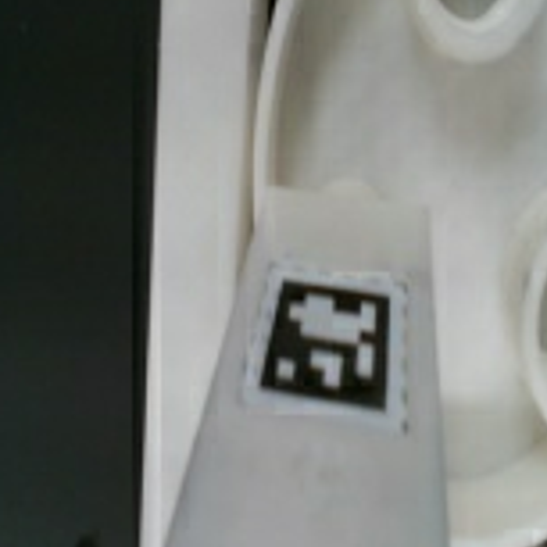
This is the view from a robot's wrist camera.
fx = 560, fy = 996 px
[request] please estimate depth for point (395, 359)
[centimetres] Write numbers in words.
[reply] Ten centimetres
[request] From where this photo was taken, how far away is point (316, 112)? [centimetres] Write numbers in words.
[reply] Sixteen centimetres
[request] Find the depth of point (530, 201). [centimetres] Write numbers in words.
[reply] Fifteen centimetres
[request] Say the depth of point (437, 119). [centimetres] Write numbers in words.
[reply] Fifteen centimetres
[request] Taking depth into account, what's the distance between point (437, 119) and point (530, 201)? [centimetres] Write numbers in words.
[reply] Three centimetres
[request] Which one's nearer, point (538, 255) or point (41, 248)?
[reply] Point (538, 255)
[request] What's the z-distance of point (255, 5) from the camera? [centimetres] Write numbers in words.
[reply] Thirteen centimetres
